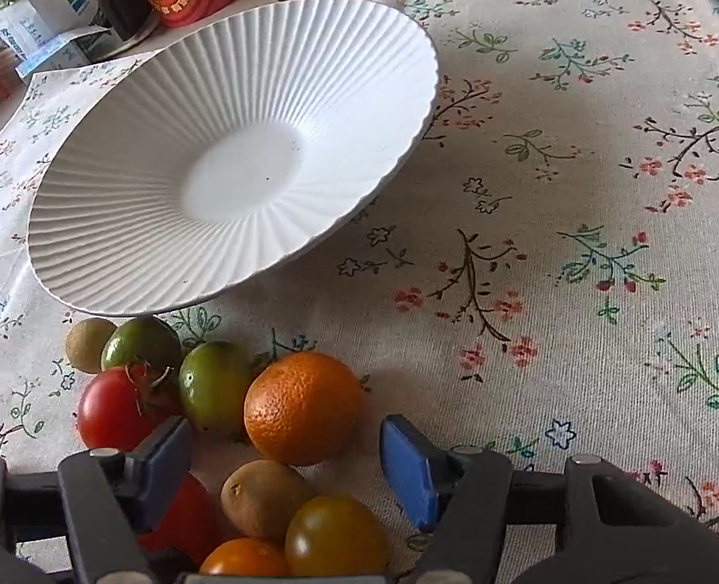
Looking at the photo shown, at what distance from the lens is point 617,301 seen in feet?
0.568

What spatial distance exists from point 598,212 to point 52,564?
25.7 centimetres

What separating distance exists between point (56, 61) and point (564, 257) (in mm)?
1521

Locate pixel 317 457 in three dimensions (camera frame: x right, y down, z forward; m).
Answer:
(-0.012, 0.050, 0.159)

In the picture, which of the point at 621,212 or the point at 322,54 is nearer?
the point at 621,212

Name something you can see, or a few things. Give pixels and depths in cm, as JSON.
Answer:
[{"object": "yellow-green cherry tomato", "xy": [335, 534], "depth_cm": 13.3}, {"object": "brown kiwi-like fruit", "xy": [264, 496], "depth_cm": 14.9}, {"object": "round orange", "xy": [301, 407], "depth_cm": 15.5}]

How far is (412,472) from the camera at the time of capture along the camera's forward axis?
0.105 m

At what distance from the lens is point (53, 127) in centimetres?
38.9

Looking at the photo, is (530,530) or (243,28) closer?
(530,530)

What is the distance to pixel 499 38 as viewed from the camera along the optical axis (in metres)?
0.276

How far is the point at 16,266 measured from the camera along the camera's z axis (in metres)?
0.291

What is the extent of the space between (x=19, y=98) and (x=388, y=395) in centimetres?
181.3

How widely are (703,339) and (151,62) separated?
0.319 metres

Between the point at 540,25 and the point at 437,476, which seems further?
the point at 540,25

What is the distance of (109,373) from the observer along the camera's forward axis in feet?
0.570

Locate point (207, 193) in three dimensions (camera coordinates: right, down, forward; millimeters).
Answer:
(-75, -50, 261)

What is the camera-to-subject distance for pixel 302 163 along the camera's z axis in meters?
0.251

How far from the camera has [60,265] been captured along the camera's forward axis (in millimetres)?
215
